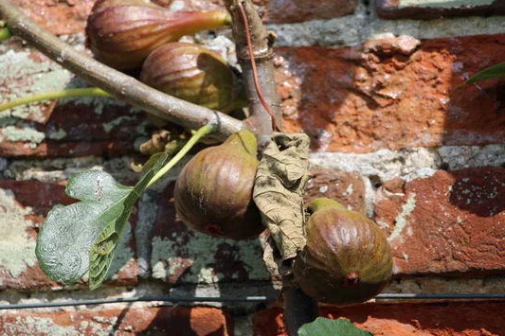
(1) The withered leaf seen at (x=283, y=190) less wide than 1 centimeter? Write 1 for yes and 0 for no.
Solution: 0
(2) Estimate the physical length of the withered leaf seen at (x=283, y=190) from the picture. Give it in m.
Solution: 0.059 meters.
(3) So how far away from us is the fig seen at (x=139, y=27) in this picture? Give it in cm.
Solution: I'd estimate 57.6 centimeters.
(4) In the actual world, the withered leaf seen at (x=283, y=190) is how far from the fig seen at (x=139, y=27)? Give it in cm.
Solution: It's about 12.6 centimeters.
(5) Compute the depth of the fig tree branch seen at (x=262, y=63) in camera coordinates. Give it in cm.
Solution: I'd say 56.8 centimeters.
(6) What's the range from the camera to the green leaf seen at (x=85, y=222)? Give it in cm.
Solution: It's about 50.6 centimeters away.
